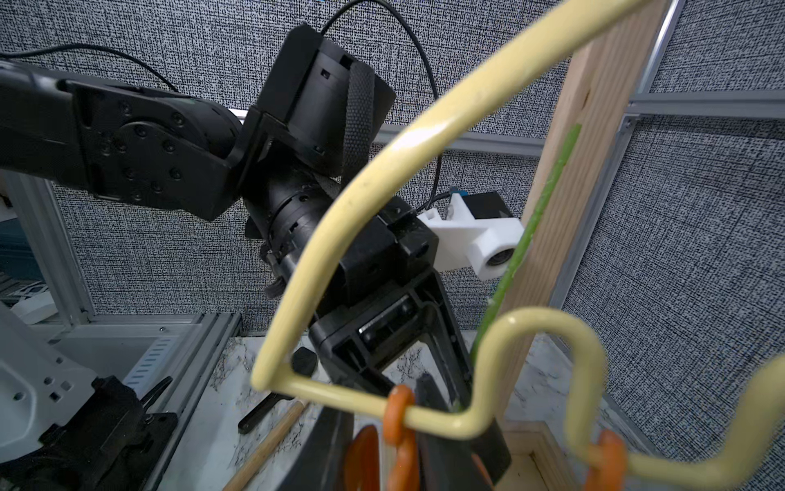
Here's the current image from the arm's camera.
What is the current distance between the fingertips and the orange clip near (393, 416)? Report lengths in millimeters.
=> 26 millimeters
